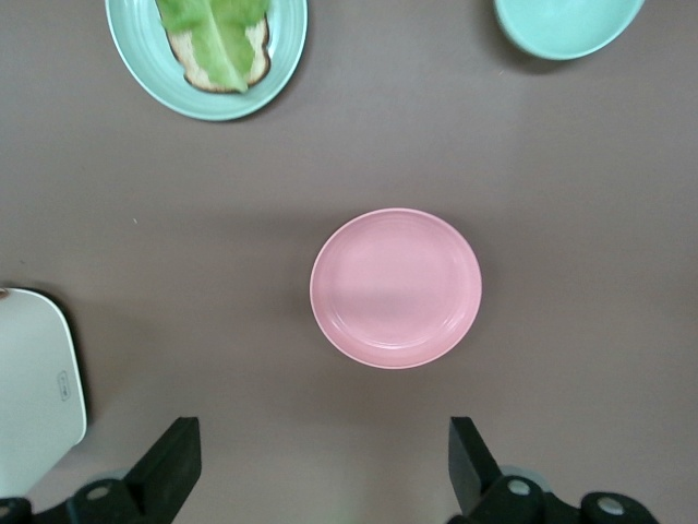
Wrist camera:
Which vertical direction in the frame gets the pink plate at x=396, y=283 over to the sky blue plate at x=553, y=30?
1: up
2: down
1: up
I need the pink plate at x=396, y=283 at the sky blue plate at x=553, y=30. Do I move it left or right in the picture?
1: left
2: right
2: right
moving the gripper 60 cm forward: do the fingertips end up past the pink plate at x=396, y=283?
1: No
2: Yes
2: Yes
